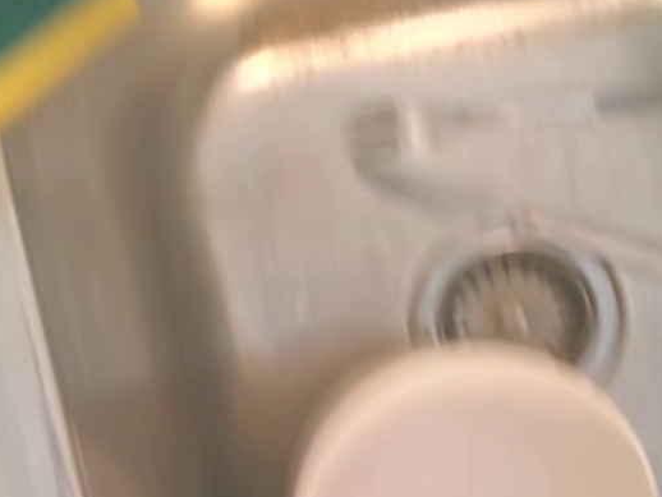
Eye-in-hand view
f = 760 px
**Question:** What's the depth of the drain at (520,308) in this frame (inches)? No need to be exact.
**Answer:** 16 in

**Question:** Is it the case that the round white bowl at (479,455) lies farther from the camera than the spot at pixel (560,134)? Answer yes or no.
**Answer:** no

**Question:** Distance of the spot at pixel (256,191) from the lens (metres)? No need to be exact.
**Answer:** 0.41 m

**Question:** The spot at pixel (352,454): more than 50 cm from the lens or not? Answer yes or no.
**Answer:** no

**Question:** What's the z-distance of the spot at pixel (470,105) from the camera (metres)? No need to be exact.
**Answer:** 0.41 m

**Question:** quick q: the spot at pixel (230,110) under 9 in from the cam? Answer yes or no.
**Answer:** no

